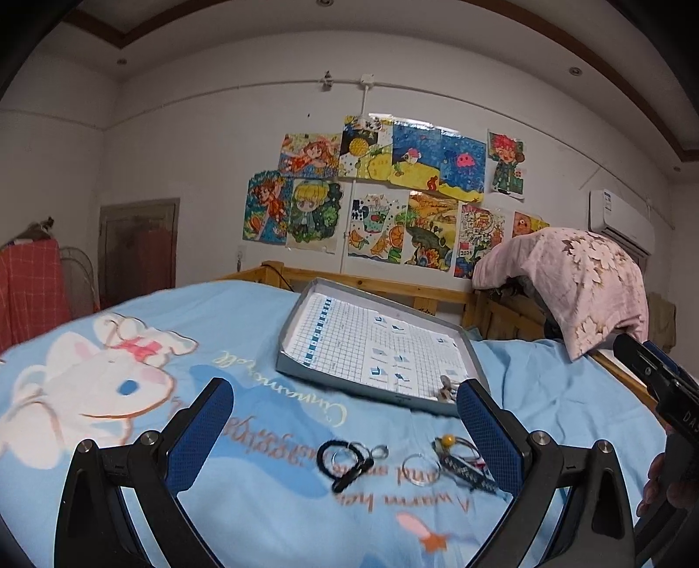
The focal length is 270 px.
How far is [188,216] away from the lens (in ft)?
4.378

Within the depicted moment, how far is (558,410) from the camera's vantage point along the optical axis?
0.325 m

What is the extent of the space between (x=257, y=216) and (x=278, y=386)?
1.177 metres

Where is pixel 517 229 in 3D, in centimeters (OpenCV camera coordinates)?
(91.7, -40.5, 119.4)

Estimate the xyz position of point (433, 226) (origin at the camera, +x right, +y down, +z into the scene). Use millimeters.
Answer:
(426, -386, 1238)

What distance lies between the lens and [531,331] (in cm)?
80.8

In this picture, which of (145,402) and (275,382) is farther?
(275,382)

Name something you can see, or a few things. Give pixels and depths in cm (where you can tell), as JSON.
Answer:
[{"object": "grey tray", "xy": [306, 372], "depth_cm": 35.0}, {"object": "black cord ring", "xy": [339, 457]}, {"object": "blue bedspread", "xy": [109, 380]}]

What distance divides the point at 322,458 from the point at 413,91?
1.592 m

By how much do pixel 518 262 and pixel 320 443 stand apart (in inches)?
34.13

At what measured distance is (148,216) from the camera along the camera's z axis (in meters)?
1.359

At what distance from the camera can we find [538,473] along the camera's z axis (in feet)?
0.152

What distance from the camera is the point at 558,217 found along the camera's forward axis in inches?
45.09

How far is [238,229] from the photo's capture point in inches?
52.19

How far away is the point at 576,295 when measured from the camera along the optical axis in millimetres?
518

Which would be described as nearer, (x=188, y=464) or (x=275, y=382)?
(x=188, y=464)

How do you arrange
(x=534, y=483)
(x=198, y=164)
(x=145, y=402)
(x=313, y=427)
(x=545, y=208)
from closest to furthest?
(x=534, y=483), (x=145, y=402), (x=313, y=427), (x=545, y=208), (x=198, y=164)

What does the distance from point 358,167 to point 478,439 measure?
1.336m
